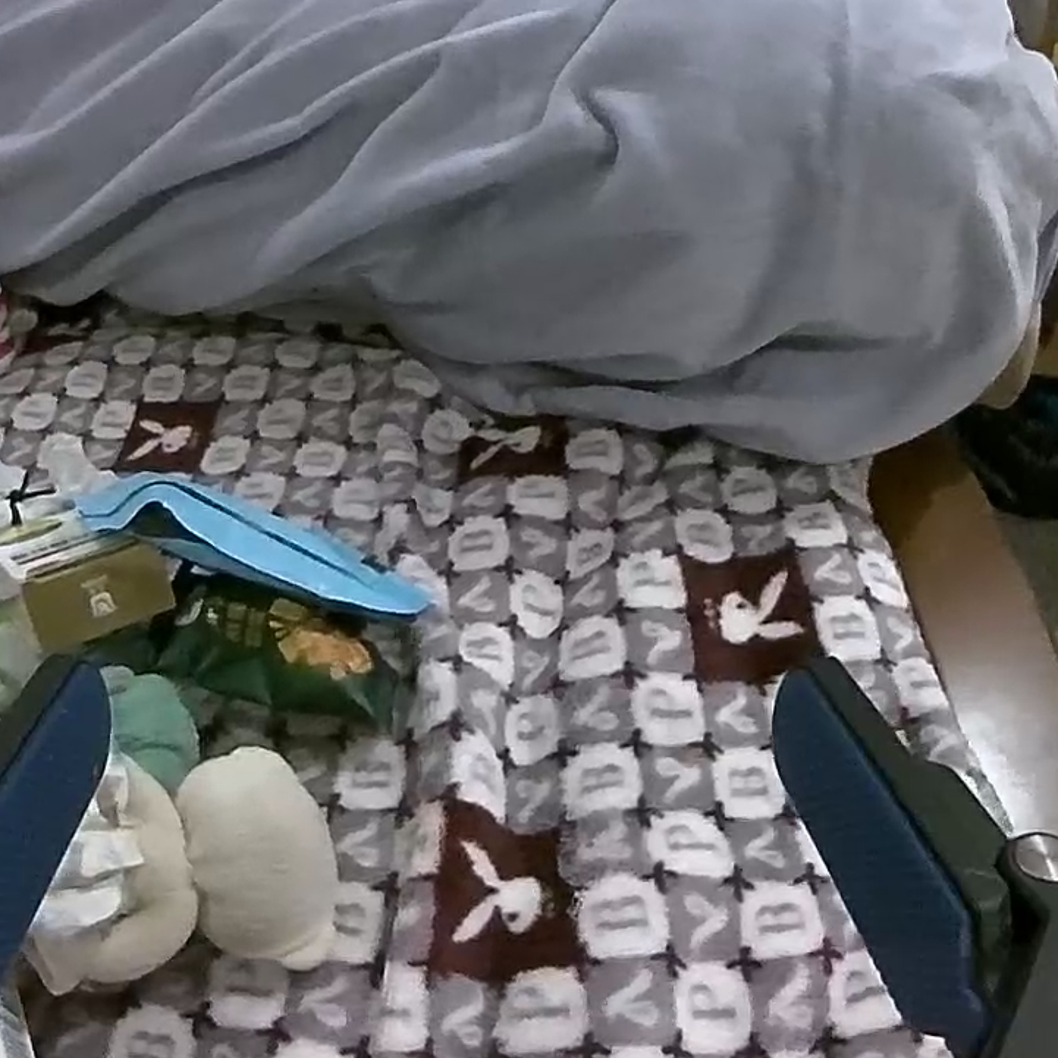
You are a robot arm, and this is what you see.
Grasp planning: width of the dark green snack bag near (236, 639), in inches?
About 1.5 inches.

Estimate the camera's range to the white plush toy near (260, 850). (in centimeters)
That's 22.7 centimeters.

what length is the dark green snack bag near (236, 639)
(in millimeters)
Looks like 86 millimeters.

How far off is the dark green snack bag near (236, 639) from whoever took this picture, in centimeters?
Maybe 30.6 centimeters.

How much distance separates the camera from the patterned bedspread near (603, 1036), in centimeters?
Around 19.3 centimeters.

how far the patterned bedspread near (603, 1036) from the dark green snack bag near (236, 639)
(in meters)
Looks like 0.180 meters.

